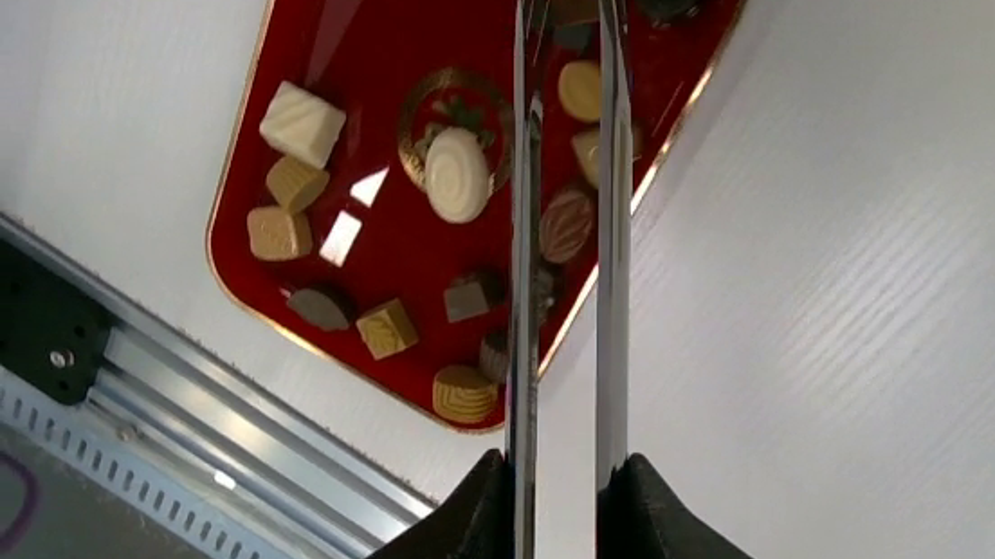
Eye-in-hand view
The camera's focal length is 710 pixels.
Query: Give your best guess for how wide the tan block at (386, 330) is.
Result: Best guess: 2.3 centimeters.
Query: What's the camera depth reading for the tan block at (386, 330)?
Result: Roughly 32.6 centimeters from the viewpoint.
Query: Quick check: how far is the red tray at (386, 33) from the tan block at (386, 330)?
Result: It's about 12.6 centimeters.
